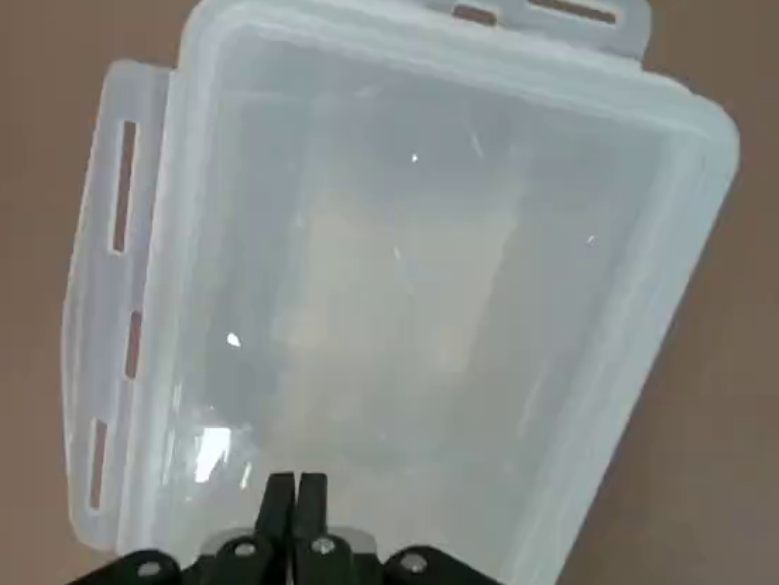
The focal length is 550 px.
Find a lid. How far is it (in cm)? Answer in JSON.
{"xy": [404, 279], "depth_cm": 25.3}
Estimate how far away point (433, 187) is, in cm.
24.2
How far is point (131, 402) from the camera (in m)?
0.303
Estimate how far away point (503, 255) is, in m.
0.250
